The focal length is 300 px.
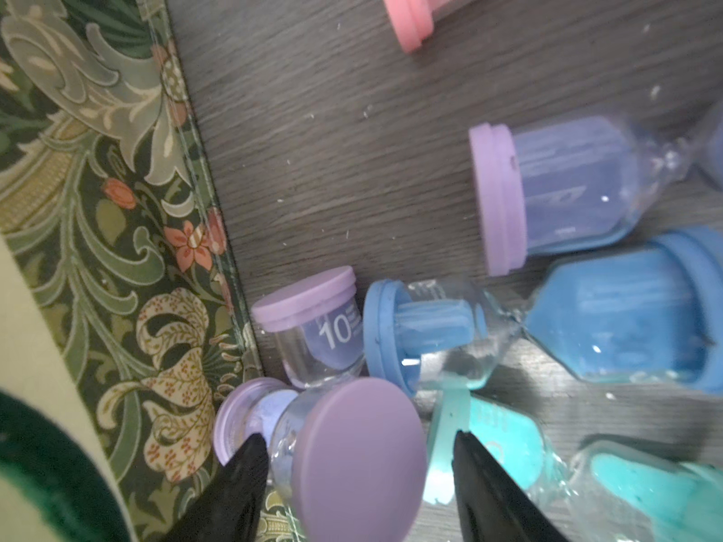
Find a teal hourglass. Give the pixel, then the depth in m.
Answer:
[653, 493], 0.106 m

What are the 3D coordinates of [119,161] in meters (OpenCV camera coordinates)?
(-0.107, -0.045, 0.139)

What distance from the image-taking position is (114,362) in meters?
0.122

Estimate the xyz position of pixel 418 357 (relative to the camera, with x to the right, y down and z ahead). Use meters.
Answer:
(0.020, 0.028, 0.106)

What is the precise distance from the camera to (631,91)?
3.70 inches

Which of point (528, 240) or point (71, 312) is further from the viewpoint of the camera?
point (71, 312)

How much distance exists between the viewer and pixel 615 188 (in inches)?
3.19

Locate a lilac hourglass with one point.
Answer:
(352, 473)

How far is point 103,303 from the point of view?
4.85 inches

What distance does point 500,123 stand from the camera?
0.359 feet

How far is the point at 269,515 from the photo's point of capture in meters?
0.185

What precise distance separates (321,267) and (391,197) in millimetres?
48

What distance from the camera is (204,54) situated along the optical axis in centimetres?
14.8

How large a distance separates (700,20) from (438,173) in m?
0.084

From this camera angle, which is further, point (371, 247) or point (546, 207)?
point (371, 247)

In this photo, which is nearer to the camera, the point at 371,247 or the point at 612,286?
the point at 612,286

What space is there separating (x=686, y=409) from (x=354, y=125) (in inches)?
6.53

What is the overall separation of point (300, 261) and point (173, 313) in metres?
0.064

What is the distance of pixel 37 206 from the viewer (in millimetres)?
110
